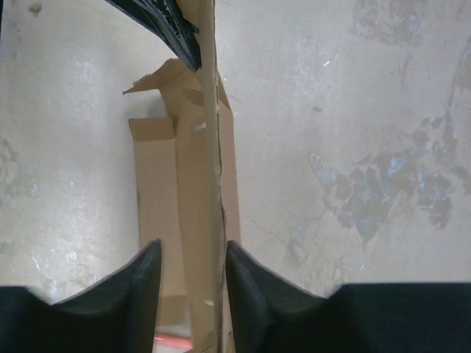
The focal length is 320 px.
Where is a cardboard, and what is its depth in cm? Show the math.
Pixel: (184, 143)
Edges: (136, 182), (235, 172)
Size in pixels = sqrt((235 - 136)**2 + (182 - 172)**2) = 100 px
True size ~ 11.1 cm
Depth = focal length * true size / size in pixels = 320 * 11.1 / 100 = 35.5 cm
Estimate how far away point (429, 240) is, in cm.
35.8
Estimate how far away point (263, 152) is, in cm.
36.1
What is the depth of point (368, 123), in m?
0.361
